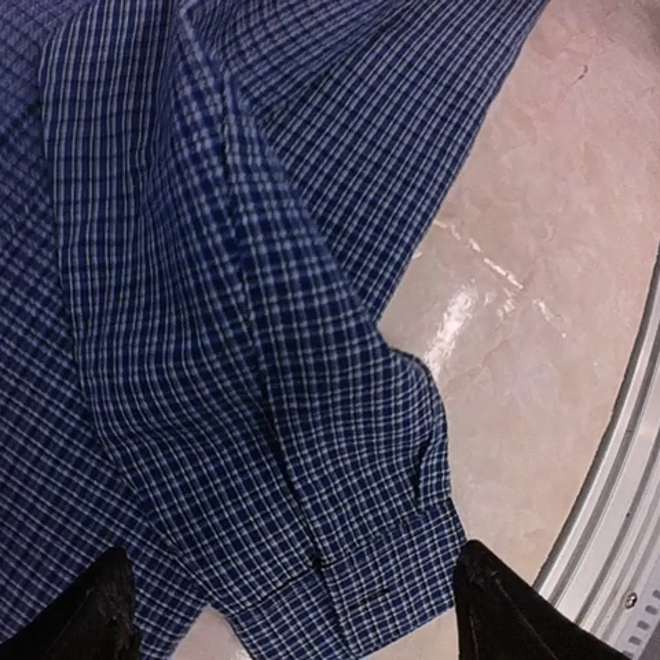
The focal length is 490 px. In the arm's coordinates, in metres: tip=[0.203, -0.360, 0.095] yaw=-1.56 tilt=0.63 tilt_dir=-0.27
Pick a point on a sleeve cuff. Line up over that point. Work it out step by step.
Sleeve cuff: pixel (396, 564)
Spot straight below the gripper: (251, 500)
Error right in the picture ~ 0.060 m
Error up in the picture ~ -0.034 m
Picture right, in the arm's axes = (cos(yaw), sin(yaw)) = (cos(-1.56), sin(-1.56)) = (0.011, -1.000)
Picture up, in the arm's axes = (-sin(yaw), cos(yaw)) = (1.000, 0.011)
Move = error right * picture right + error up * picture up = 0.060 * (0.011, -1.000) + (-0.034) * (1.000, 0.011) = (-0.033, -0.060) m
New position = tip + move = (0.203, -0.360) + (-0.033, -0.060) = (0.170, -0.420) m
Distance to move = sqrt((-0.033)**2 + (-0.060)**2) = 0.068 m
Already lined up (within 0.02 m)? 0.068 >= 0.02, so no
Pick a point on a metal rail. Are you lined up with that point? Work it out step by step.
Metal rail: pixel (657, 454)
Spot straight below the gripper: (251, 500)
Error right in the picture ~ 0.242 m
Error up in the picture ~ -0.010 m (as if seen from straight overhead; perspective puts the point's pixel above the landing spot)
Picture right, in the arm's axes = (cos(yaw), sin(yaw)) = (cos(-1.56), sin(-1.56)) = (0.011, -1.000)
Picture up, in the arm's axes = (-sin(yaw), cos(yaw)) = (1.000, 0.011)
Move = error right * picture right + error up * picture up = 0.242 * (0.011, -1.000) + (-0.010) * (1.000, 0.011) = (-0.007, -0.242) m
New position = tip + move = (0.203, -0.360) + (-0.007, -0.242) = (0.196, -0.602) m
Distance to move = sqrt((-0.007)**2 + (-0.242)**2) = 0.242 m
Lined up (within 0.02 m)? 0.242 >= 0.02, so no
